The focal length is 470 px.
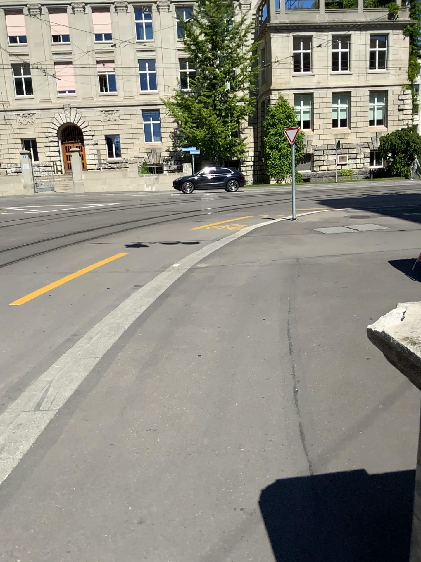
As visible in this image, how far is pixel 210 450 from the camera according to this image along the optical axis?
237cm

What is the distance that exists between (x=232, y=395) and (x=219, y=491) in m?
0.90

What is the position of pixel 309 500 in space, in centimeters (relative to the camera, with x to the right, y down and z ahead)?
(41, 94, 198)

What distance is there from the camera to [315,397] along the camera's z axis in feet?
9.32

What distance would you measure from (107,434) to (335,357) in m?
1.70

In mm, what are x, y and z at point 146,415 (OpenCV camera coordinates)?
(-384, 806, 2781)

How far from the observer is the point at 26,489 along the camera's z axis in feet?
7.19

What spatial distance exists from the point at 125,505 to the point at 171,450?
0.42 m

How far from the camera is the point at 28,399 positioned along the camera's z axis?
10.1 ft

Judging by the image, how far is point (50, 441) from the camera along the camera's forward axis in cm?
260

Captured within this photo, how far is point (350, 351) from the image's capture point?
348 cm

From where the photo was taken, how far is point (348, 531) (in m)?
1.81

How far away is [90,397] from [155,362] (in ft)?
2.02

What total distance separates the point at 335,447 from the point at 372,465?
8.0 inches

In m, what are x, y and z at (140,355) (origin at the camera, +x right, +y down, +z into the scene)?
(-0.56, 0.60, 3.69)

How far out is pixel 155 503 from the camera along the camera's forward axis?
2.02m

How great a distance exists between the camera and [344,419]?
2578 millimetres
